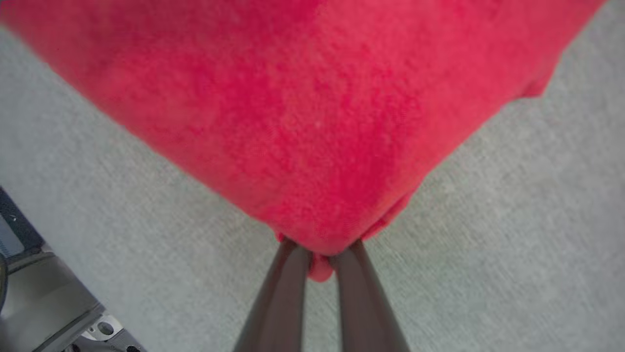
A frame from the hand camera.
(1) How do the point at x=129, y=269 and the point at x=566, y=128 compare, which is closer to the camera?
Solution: point at x=566, y=128
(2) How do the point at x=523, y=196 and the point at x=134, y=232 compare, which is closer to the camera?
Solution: point at x=523, y=196
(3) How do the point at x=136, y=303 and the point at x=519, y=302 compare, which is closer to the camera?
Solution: point at x=519, y=302
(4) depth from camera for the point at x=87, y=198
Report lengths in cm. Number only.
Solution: 11.7
